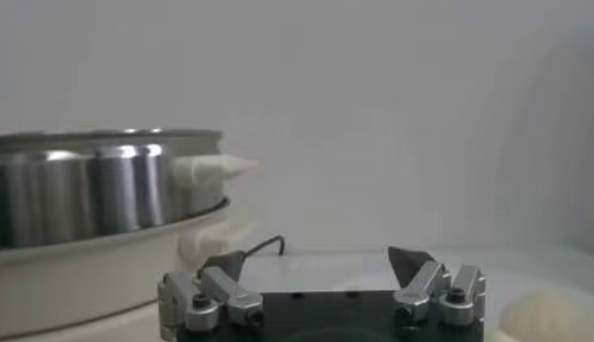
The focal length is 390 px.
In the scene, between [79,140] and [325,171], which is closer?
[79,140]

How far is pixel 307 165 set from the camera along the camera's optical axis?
2.304 ft

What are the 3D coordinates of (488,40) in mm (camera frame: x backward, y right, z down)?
(-677, 338, -230)

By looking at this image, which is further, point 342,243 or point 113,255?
point 342,243

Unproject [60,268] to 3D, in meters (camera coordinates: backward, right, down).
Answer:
(-0.263, -0.158, 0.065)

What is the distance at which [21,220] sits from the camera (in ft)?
0.823

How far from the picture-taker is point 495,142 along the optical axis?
0.683 meters

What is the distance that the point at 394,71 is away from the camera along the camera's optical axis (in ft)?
2.247

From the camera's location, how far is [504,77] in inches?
26.70

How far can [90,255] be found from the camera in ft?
0.896

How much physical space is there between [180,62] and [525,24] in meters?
0.617

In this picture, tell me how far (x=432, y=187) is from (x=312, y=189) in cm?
21.5

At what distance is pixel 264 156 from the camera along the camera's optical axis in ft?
2.316

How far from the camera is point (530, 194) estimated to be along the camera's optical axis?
26.98 inches

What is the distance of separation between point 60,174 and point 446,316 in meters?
0.253

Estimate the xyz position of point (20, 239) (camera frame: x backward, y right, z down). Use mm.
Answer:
(-250, -175, 44)

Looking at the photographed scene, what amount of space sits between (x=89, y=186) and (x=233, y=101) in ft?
1.488

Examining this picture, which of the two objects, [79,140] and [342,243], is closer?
[79,140]

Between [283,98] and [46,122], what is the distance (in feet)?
1.471

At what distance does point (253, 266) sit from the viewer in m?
0.672

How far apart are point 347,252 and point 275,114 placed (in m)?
0.284
